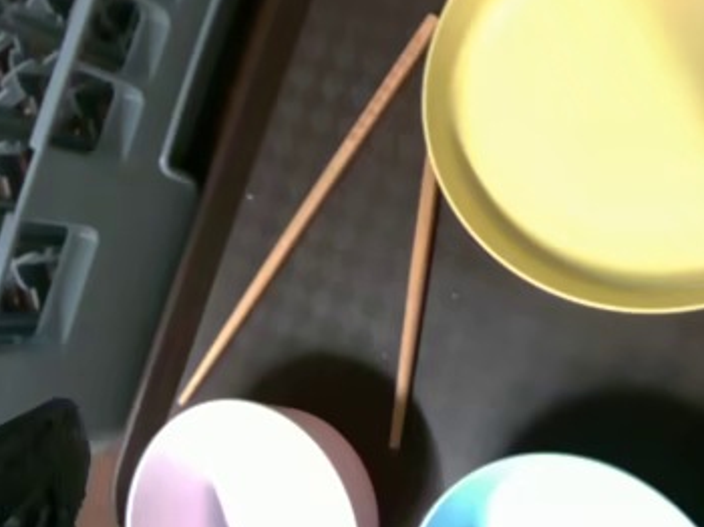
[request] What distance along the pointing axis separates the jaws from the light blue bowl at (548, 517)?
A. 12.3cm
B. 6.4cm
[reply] A. 12.3cm
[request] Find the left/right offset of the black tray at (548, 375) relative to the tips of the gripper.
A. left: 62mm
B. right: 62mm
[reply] B. right: 62mm
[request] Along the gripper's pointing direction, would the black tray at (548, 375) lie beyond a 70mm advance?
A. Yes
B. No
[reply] A. Yes
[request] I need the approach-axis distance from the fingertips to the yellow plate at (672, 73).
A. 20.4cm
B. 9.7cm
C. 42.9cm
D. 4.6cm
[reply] A. 20.4cm
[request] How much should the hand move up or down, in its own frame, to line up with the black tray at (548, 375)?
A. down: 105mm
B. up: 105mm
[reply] A. down: 105mm
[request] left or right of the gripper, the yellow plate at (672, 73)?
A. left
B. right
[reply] B. right
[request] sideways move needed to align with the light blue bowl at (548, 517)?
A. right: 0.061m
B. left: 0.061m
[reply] A. right: 0.061m
